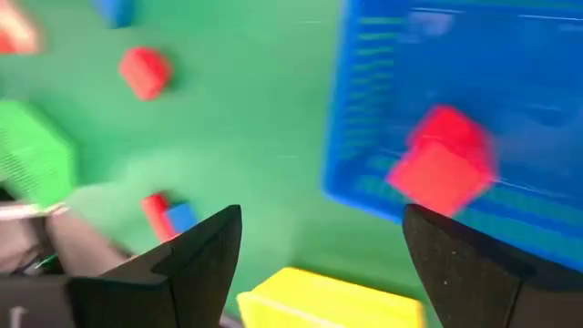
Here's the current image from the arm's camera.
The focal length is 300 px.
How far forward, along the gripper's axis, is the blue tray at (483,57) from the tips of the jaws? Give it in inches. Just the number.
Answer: 2.5
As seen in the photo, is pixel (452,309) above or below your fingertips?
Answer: below
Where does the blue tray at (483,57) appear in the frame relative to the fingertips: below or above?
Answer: above
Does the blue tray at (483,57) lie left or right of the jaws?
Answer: right
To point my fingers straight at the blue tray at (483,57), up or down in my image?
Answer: up
